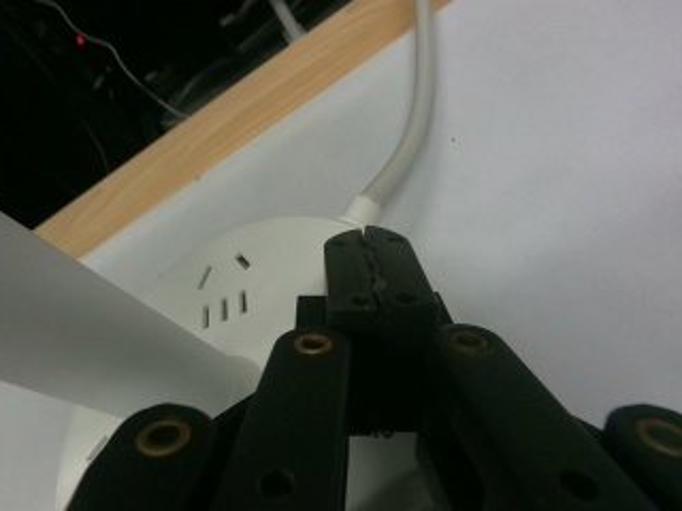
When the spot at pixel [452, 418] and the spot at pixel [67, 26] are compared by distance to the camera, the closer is the spot at pixel [452, 418].
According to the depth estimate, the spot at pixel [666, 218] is 0.123 m from the camera.
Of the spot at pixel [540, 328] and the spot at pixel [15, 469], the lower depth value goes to the spot at pixel [540, 328].
